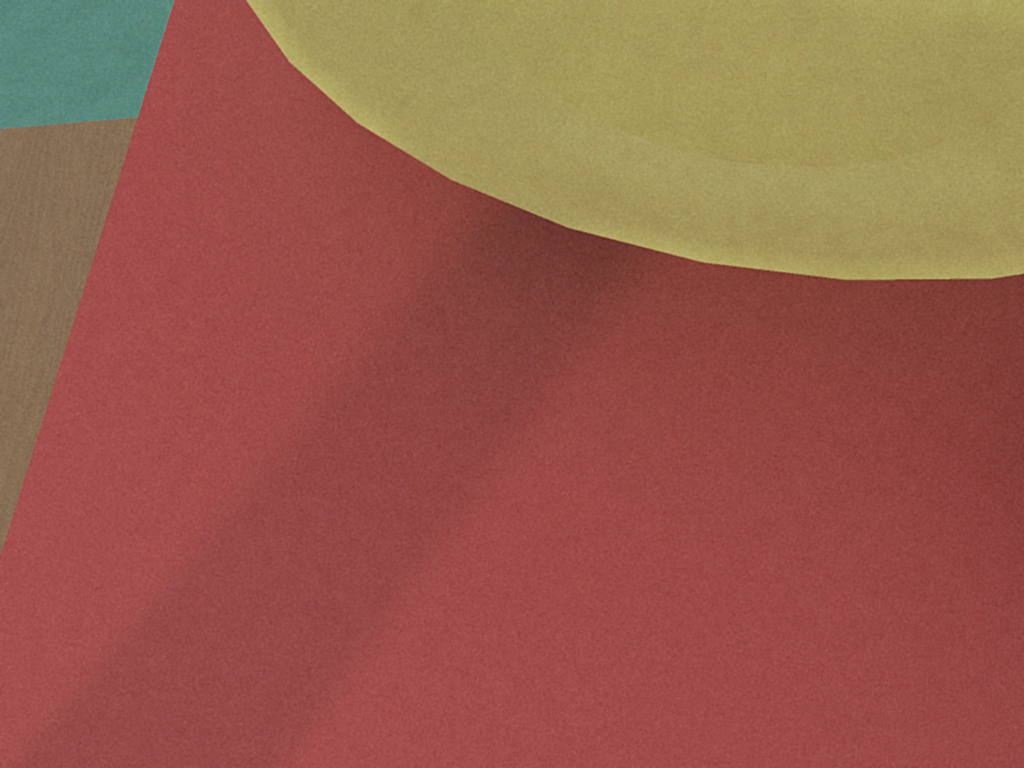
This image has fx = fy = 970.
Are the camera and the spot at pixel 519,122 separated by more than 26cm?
no
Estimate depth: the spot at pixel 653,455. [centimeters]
about 10.6cm
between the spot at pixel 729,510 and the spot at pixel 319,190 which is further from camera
the spot at pixel 319,190
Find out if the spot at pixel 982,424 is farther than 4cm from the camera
yes
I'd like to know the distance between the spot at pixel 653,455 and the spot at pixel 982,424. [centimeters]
about 3.7cm
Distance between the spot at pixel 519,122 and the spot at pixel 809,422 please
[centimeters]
about 5.0cm
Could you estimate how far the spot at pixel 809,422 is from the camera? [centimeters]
about 10.8cm
